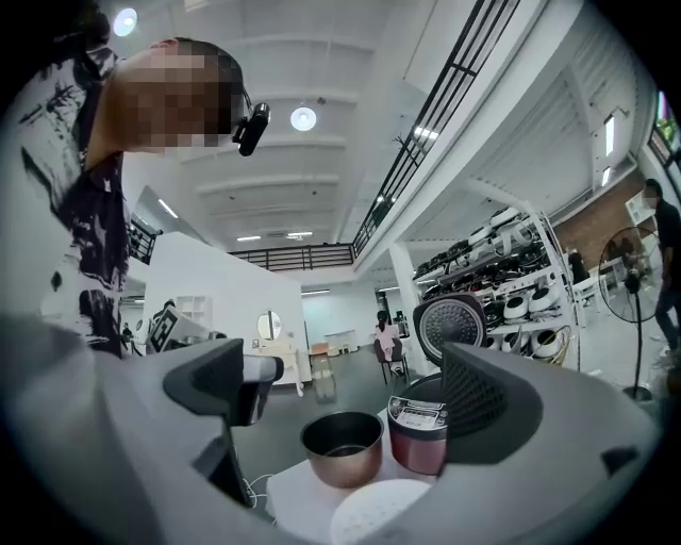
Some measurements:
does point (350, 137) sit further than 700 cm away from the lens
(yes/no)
No.
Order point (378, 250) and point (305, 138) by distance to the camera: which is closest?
Point (378, 250).
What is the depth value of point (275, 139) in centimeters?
404 cm.
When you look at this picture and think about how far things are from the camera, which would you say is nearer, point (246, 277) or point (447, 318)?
Point (447, 318).
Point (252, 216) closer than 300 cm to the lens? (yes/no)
No.
